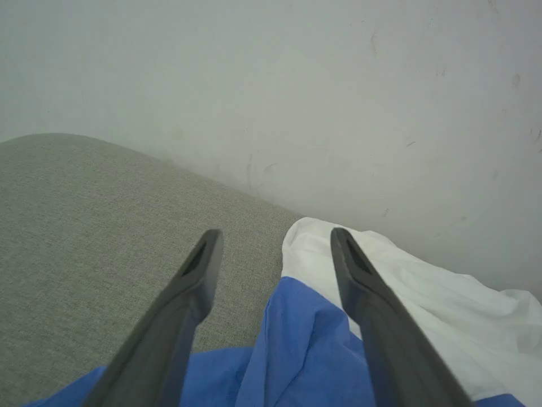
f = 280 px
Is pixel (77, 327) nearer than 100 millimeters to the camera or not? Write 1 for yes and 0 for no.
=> 0
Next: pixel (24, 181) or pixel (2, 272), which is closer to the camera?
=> Pixel (2, 272) is closest.
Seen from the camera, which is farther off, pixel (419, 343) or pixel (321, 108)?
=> Pixel (321, 108).
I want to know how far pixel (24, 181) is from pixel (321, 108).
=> Around 383 millimeters, point to point.
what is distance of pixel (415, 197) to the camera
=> Approximately 469 millimeters.
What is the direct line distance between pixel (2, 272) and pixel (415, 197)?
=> Estimated: 519 millimeters.
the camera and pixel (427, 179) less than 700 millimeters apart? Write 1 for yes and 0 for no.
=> 1
